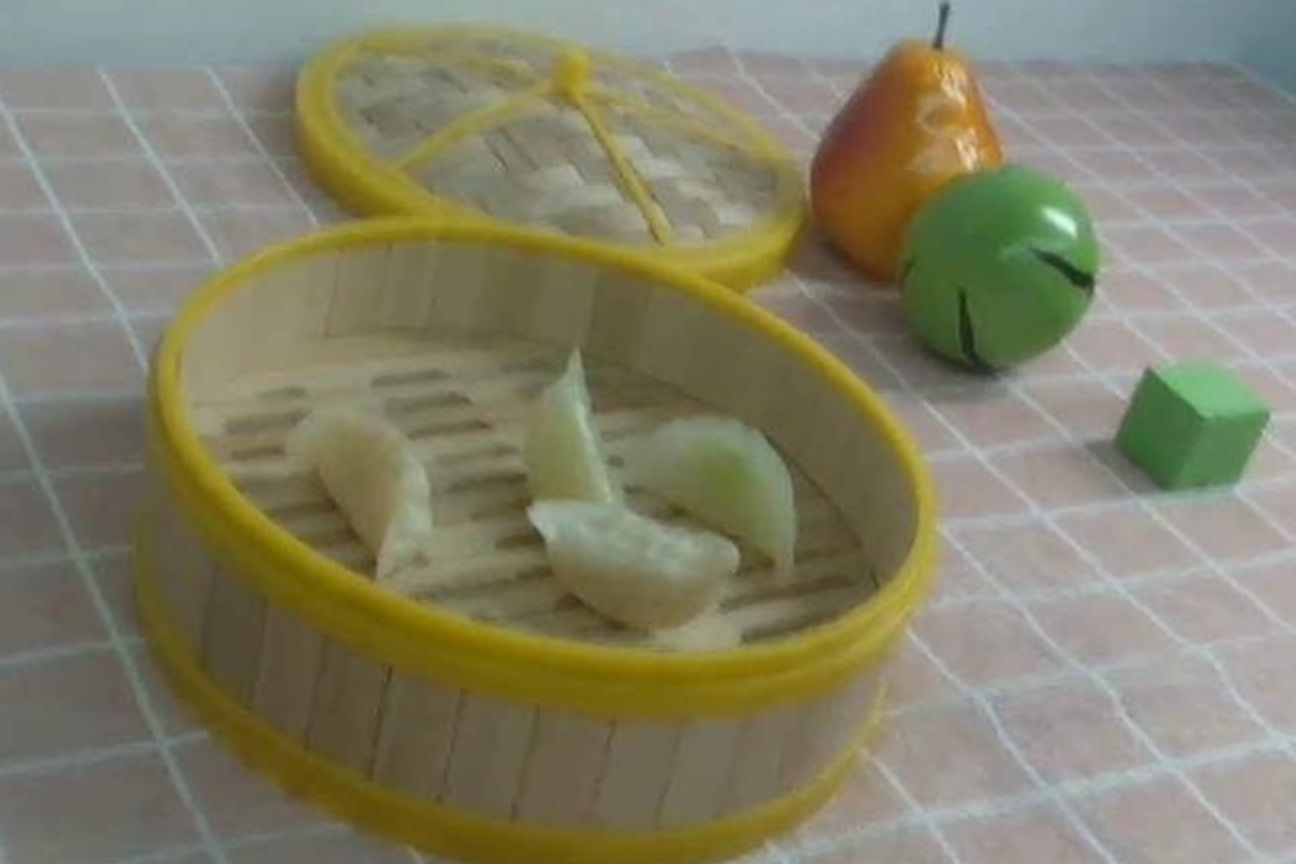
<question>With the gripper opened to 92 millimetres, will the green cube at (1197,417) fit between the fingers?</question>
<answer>yes</answer>
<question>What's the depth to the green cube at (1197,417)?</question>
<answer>Depth: 26 inches.</answer>
